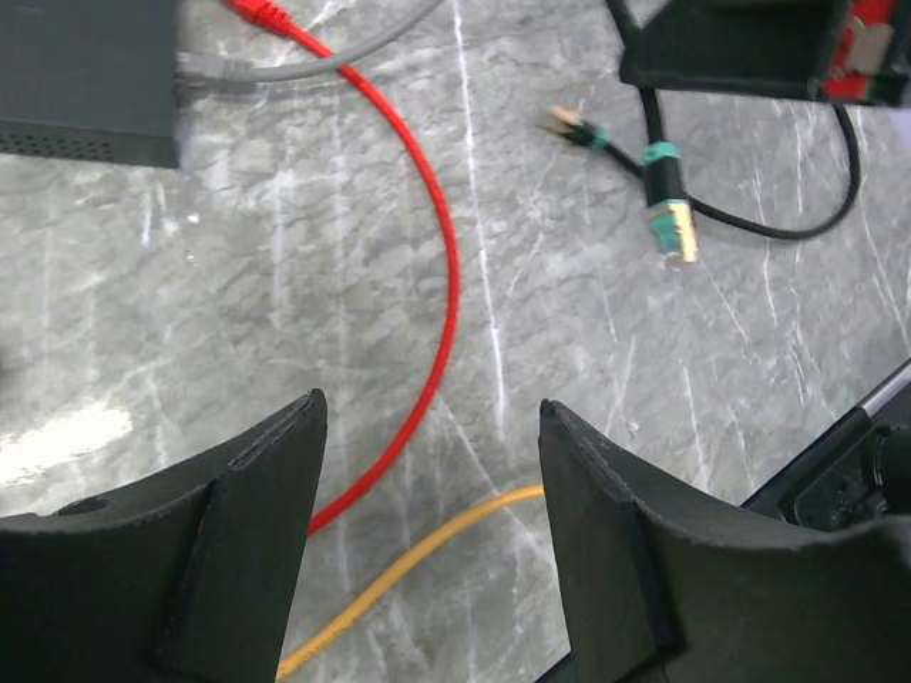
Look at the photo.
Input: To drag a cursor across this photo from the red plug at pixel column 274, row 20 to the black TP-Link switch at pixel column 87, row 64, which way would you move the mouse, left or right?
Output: Left.
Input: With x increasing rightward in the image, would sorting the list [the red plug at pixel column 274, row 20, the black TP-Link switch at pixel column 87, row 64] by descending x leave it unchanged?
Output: Yes.
